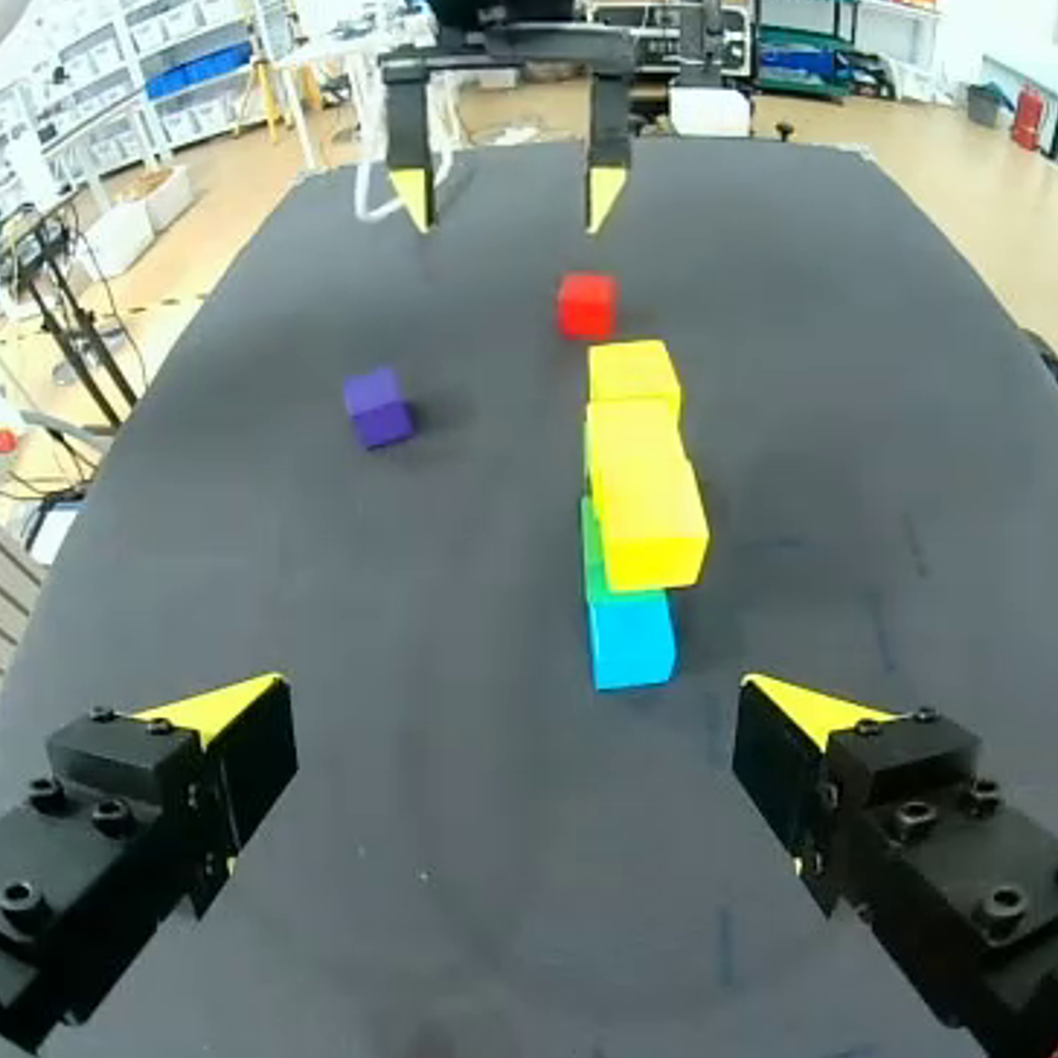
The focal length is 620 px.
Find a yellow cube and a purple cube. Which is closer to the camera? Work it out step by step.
Yellow cube: at (623, 367), depth ≈ 22.9 cm
Purple cube: at (373, 396), depth ≈ 32.2 cm
Depths: 22.9 < 32.2
Closer: yellow cube
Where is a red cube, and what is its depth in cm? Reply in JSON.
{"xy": [585, 300], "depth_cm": 36.6}
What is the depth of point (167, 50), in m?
3.122
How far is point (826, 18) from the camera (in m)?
3.075
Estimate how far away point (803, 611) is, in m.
0.248
